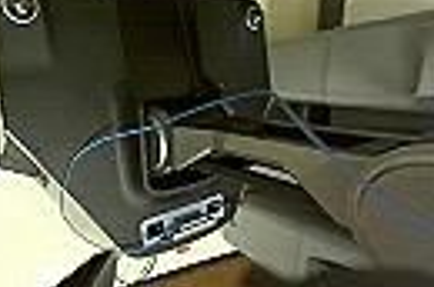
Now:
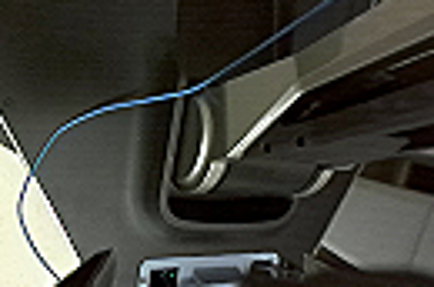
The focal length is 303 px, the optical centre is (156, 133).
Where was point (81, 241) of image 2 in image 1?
[102, 219]
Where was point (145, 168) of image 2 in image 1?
[129, 167]
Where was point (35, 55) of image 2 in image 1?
[46, 117]
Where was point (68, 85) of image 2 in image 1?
[71, 129]
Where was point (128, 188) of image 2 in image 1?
[122, 181]
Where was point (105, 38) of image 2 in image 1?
[85, 94]
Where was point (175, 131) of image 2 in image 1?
[142, 141]
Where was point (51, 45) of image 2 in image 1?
[54, 107]
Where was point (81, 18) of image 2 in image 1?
[68, 85]
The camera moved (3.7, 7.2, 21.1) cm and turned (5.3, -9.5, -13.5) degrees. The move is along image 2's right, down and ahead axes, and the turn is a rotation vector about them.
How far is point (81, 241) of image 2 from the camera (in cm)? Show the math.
In image 1: (102, 219)
Lens distortion: small
With the camera's turn undone = (102, 219) rotated by (-5.3, 9.5, 13.5) degrees = (130, 238)
Parallax in x = 130 − 81 = 49 px
Pixels from centre = 130 − 156 = -26 px
Depth = (focal length × move right − pixels from centre × move ahead) / parallax = (303 × 3.7 − (-26) × 21.1) / 49 = (1121.1 − (-548.6)) / 49 = 1669.7 / 49 = 34.1 cm
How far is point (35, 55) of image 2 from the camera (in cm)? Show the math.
In image 1: (46, 117)
Lens distortion: small
With the camera's turn undone = (46, 117) rotated by (-5.3, 9.5, 13.5) degrees = (103, 127)
Parallax in y = 127 − 55 = 72 px
Pixels from centre = 127 − 133 = -6 px
Depth = (focal length × move down − pixels from centre × move ahead) / parallax = (303 × 7.2 − (-6) × 21.1) / 72 = (2181.6 − (-126.6)) / 72 = 2308.2 / 72 = 32.1 cm
